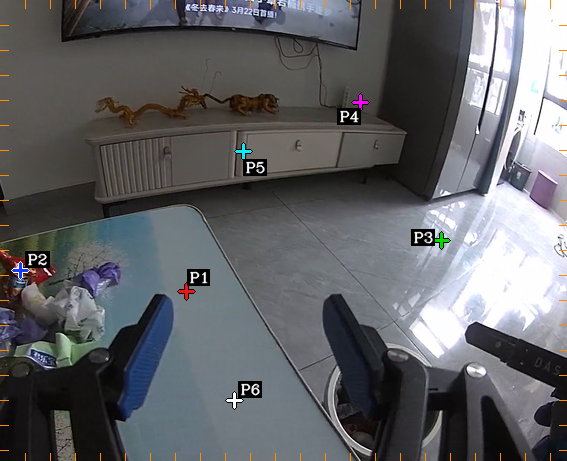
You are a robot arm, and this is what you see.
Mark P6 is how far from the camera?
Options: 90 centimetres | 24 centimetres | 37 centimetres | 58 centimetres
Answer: 24 centimetres
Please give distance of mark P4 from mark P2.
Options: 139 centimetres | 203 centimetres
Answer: 203 centimetres
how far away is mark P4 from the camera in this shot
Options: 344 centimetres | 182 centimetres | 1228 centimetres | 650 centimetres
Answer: 182 centimetres
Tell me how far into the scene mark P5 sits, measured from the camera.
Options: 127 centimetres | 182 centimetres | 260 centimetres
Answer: 127 centimetres
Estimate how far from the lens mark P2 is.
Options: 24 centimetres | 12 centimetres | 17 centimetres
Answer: 24 centimetres
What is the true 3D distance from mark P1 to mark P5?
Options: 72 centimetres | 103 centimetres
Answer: 103 centimetres
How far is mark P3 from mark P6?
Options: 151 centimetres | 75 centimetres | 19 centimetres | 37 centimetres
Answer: 151 centimetres
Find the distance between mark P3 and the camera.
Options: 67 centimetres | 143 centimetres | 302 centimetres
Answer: 143 centimetres
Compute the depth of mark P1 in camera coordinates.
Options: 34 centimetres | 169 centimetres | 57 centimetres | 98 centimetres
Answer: 34 centimetres
